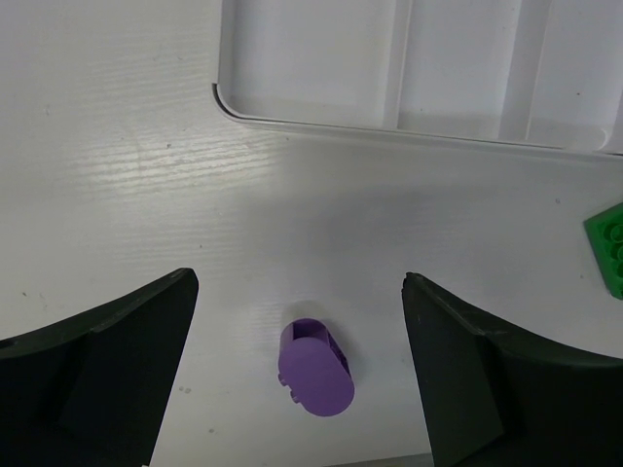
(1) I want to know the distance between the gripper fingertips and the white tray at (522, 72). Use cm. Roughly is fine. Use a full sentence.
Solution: The distance separating the white tray from the fingertips is 21 cm.
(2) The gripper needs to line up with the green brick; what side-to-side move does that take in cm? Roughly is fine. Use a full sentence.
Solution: With respect to the gripper tips, the lateral displacement of the green brick is 21 cm to the right.
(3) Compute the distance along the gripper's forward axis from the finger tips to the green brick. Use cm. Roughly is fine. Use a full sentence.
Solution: Counting only the direction the gripper points, the green brick is ahead of the jaw tips by 9 cm.
